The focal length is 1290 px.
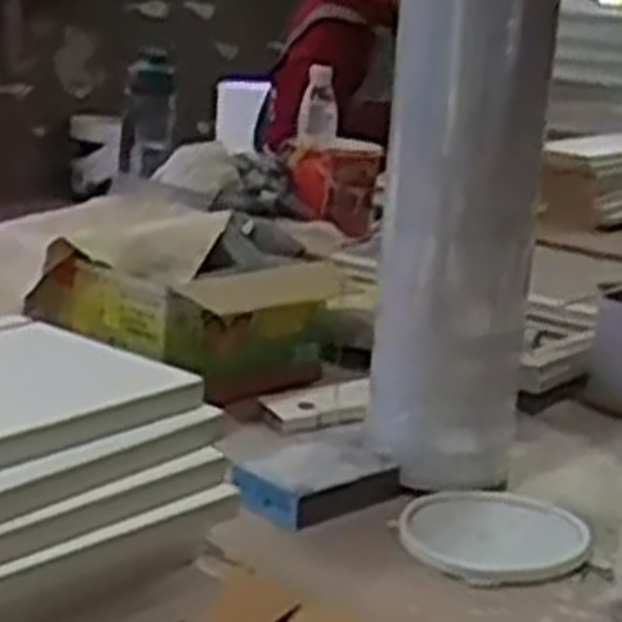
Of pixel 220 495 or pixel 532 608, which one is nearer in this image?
pixel 220 495

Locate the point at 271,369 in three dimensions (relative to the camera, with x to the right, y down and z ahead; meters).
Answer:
(-0.034, 0.050, 1.120)

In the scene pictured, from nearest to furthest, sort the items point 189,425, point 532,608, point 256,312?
point 189,425 → point 532,608 → point 256,312

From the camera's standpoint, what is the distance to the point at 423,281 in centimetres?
87.1

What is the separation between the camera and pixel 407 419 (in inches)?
35.22

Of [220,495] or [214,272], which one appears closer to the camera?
[220,495]

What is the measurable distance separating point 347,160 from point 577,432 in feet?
2.44

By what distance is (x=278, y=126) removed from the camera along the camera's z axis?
228.1cm

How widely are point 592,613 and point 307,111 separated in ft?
3.98

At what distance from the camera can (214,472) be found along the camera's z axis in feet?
1.68

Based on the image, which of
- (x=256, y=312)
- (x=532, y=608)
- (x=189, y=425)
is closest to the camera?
(x=189, y=425)

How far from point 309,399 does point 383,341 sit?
0.450ft

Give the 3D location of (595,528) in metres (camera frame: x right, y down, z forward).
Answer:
(0.195, 0.149, 0.873)

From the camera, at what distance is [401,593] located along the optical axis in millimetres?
777

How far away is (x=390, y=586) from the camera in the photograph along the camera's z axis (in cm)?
78.5

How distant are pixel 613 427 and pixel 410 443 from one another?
0.870ft

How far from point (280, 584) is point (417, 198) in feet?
0.87

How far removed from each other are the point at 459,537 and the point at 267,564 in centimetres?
13.2

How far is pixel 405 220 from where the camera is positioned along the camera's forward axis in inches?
33.72

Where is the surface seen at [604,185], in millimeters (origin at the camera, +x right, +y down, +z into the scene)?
(462, -197, 1999)

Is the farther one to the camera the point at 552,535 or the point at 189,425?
the point at 552,535

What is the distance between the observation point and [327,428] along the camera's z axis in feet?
3.34

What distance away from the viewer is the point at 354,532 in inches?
33.38
